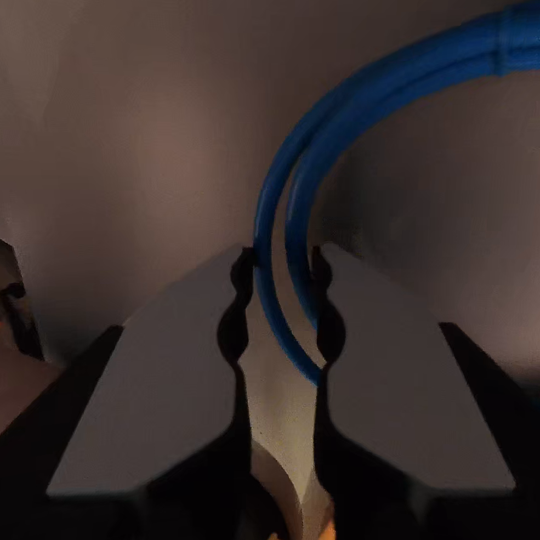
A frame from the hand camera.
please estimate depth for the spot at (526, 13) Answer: 0.08 m.
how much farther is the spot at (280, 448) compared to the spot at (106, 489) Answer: 0.15 m.
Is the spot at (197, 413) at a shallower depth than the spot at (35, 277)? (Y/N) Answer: Y.
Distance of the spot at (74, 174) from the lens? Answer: 0.21 m.
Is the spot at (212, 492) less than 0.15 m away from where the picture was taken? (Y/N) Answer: Y.
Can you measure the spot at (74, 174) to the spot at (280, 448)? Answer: 0.16 m.
